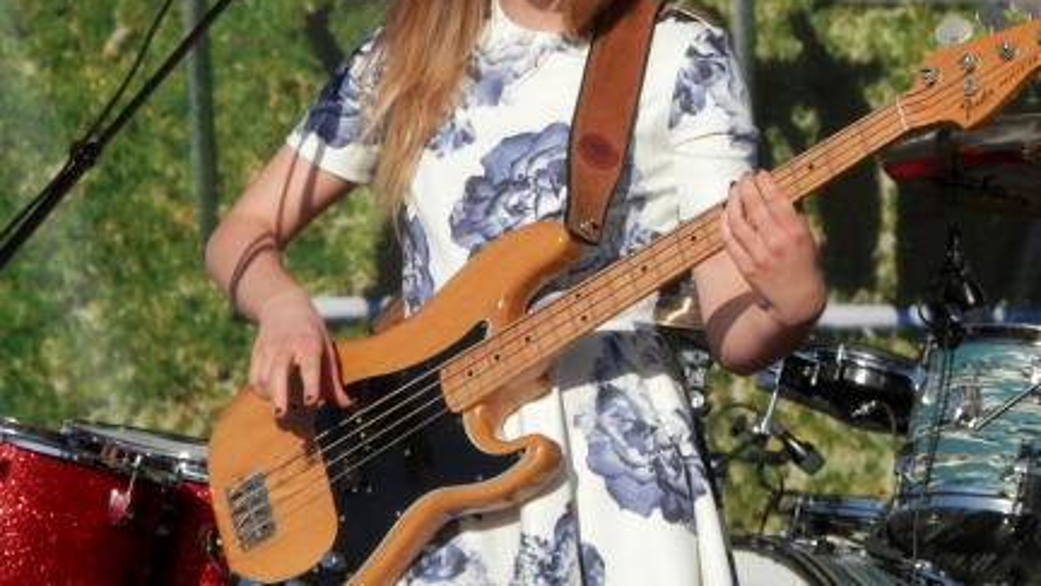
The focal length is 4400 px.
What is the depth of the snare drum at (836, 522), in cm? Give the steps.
Edge pixels: (787, 522), (877, 527)
Real size: about 18.5 cm
Size in the image = sqrt((877 - 787)^2 + (527 - 522)^2) = 90 px
Depth = focal length * real size / size in the image = 4400 * 18.5 / 90 = 904.4 cm
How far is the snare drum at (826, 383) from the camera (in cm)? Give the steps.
Edge pixels: (757, 376), (909, 420)
Real size: about 32.8 cm
Size in the image = sqrt((909 - 757)^2 + (420 - 376)^2) = 158 px
Depth = focal length * real size / size in the image = 4400 * 32.8 / 158 = 913.4 cm
